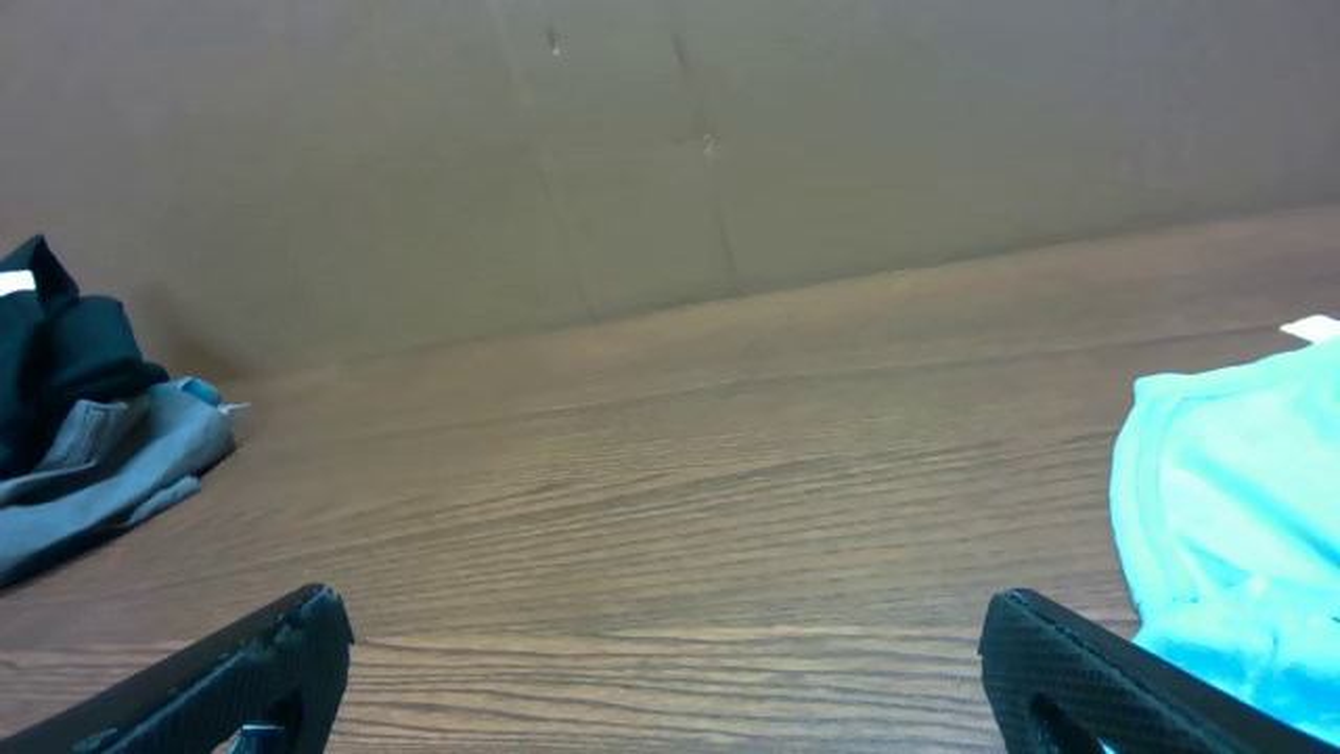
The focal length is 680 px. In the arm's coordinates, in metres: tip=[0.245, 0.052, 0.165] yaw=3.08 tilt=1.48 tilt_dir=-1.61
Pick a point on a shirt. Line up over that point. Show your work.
Shirt: at (1225, 526)
Spot straight below the gripper: below the image
Gap right in the image: about 0.202 m
Gap up in the image: about 0.156 m
Image right, in the arm's axes = (cos(yaw), sin(yaw)) = (cos(3.08), sin(3.08)) = (-0.998, 0.062)
Image up, in the arm's axes = (-sin(yaw), cos(yaw)) = (-0.062, -0.998)
Move = gap right * image right + gap up * image up = 0.202 * (-0.998, 0.062) + 0.156 * (-0.062, -0.998) = (-0.211, -0.143) m
Target = tip + move = (0.245, 0.052) + (-0.211, -0.143) = (0.034, -0.091) m
Distance to move = sqrt((-0.211)^2 + (-0.143)^2) = 0.255 m
Lined up before the move (within 0.02 m)? 0.255 >= 0.02, so no
